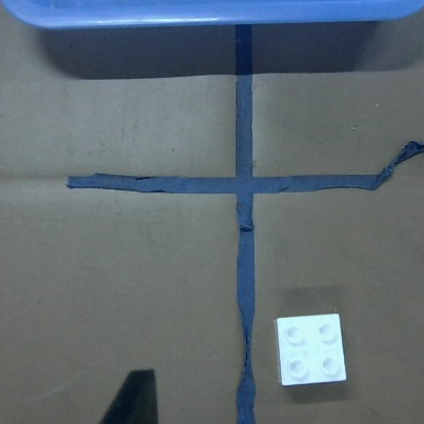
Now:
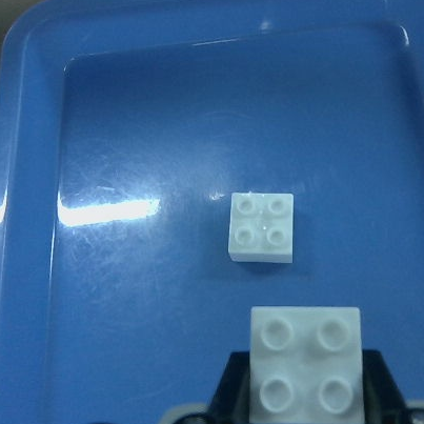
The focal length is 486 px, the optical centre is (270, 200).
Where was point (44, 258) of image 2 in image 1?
out of view
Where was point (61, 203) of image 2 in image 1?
out of view
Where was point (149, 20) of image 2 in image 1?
out of view
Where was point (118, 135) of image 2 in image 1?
out of view
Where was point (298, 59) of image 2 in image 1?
out of view
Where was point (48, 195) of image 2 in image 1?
out of view
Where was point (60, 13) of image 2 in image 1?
out of view
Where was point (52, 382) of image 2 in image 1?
out of view
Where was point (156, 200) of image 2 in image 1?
out of view
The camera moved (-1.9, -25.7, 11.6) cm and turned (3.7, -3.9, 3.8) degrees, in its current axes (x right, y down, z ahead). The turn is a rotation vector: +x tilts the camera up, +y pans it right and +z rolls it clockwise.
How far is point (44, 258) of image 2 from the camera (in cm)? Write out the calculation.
Match in image 1: out of view, so can't triangulate
Depth by eye ≈ 26.2 cm
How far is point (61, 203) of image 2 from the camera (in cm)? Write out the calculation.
Match in image 1: out of view, so can't triangulate
Depth by eye ≈ 27.5 cm
